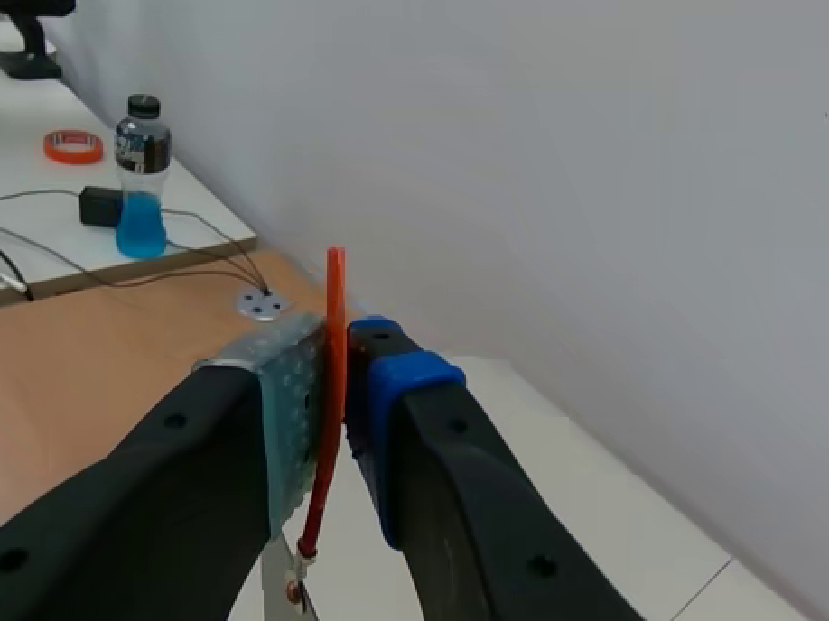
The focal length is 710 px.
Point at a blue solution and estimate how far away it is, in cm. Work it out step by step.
Location: (139, 235)
Edges: (140, 192), (140, 259)
Span in the image = 259 - 192 = 67 px
Physical span ≈ 9.3 cm
Depth = focal length · physical span / span in the image = 710 · 9.3 / 67 = 98.6 cm
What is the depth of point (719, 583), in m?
0.50
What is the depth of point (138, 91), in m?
1.29
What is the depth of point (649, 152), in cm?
62.2
